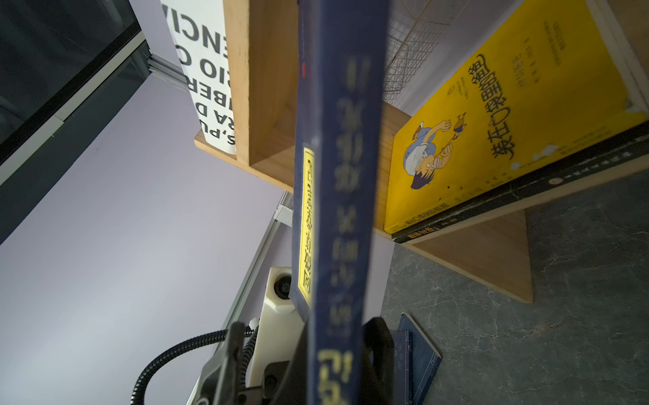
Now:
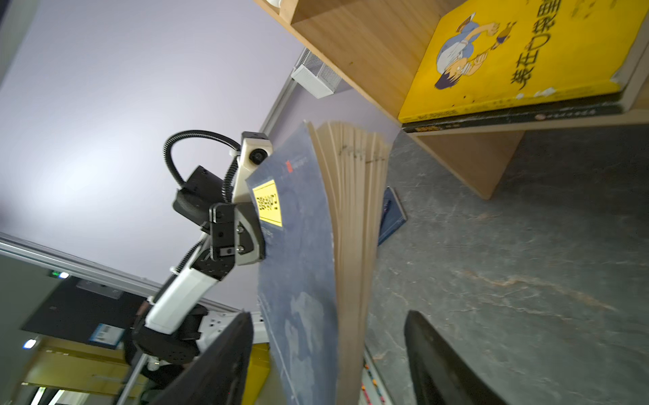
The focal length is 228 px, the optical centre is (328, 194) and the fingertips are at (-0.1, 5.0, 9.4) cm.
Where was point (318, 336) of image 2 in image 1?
out of view
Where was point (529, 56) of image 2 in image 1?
[498, 129]
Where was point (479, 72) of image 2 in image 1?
[452, 161]
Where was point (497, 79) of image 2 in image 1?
[476, 159]
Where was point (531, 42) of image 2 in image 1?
[492, 118]
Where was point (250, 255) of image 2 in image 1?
out of view
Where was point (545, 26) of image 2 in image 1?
[497, 103]
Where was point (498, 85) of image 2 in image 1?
[481, 165]
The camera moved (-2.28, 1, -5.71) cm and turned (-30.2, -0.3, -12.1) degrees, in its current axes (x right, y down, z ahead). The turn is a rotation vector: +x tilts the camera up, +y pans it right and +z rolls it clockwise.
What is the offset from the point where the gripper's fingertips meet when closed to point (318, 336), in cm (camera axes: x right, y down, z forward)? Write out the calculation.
Match in image 1: out of view, so can't triangulate
Estimated depth: about 10.1 cm
Right of the camera: about -0.5 cm
Down from the camera: about 5.9 cm
From the fingertips = (right, down, depth) - fingertips = (-0.5, 5.9, 10.1) - (-0.1, 5.0, 9.4) = (-0.4, 0.9, 0.7) cm
Would closing now pinch that exact spot? maybe
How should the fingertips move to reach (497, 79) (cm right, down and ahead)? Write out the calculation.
Match in image 1: (476, 159)
Lens distortion: small
Without the rotation = (476, 159) rotated by (30.2, 0.3, 12.1) degrees = (529, 56)
Disparity in x = 529 - 497 = 32 px
Pixels from centre = 529 - 328 = 201 px
Depth = (focal length * move right - pixels from centre * move ahead) / disparity = (228 * (-2.28) - 201 * (-5.71)) / 32 = (-519.84 - (-1147.71)) / 32 = 627.87 / 32 = 19.6 cm
Right of the camera: about 14.5 cm
Down from the camera: about -9.4 cm
From the fingertips = (right, down, depth) - fingertips = (14.5, -9.4, 19.6) - (-0.1, 5.0, 9.4) = (14.6, -14.4, 10.2) cm
Would closing now pinch that exact spot? no
